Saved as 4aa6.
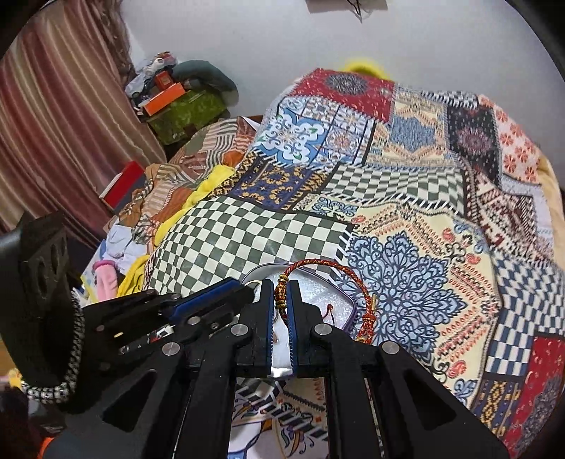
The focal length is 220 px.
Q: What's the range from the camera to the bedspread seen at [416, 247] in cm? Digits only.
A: 18.3
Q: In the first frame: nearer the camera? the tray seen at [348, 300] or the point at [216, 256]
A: tray seen at [348, 300]
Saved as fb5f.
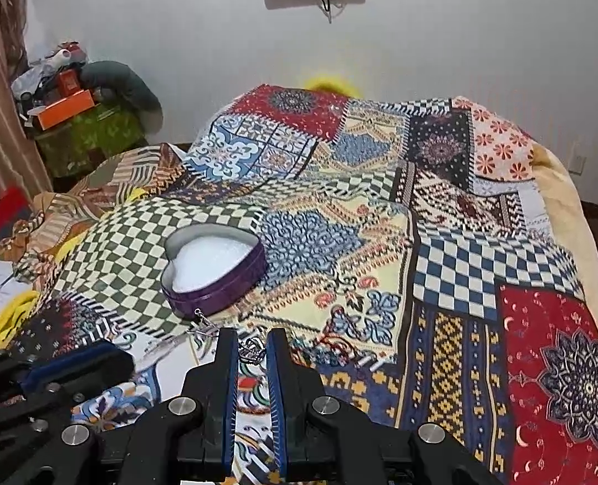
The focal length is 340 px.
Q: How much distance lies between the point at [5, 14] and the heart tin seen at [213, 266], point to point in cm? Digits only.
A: 226.4
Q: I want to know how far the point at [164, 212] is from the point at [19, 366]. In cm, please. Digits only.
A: 29.6
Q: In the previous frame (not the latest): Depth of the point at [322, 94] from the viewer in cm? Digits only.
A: 41.4
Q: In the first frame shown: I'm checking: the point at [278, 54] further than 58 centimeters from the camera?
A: Yes.
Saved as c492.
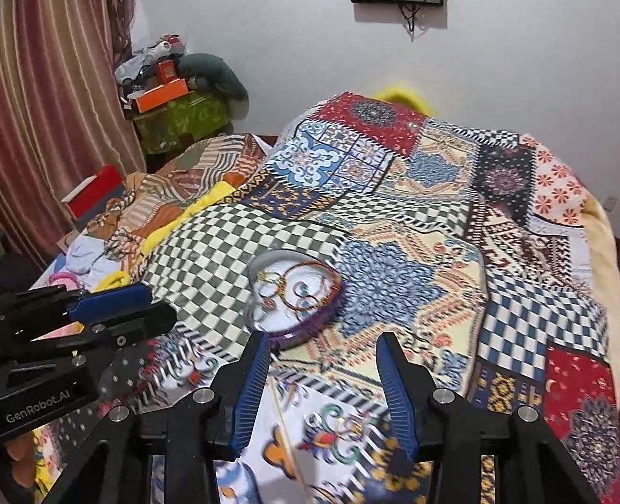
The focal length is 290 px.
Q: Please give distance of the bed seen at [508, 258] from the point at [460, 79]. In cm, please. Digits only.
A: 111.4
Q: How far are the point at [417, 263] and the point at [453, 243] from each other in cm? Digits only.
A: 5.5
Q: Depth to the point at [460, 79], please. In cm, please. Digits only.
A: 101.2
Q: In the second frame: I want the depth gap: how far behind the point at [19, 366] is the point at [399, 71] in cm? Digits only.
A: 113.5
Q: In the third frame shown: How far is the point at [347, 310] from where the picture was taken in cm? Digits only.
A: 28.6
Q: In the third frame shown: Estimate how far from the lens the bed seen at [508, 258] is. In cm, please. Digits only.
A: 32.8
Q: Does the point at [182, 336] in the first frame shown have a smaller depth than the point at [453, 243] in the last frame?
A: Yes.
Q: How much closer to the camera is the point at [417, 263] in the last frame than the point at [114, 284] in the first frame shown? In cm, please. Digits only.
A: 20.7
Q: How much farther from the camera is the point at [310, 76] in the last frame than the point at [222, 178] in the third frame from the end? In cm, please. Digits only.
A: 83.7
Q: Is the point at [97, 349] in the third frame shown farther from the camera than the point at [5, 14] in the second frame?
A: No.
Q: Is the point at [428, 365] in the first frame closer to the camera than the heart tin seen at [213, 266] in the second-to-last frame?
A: Yes.
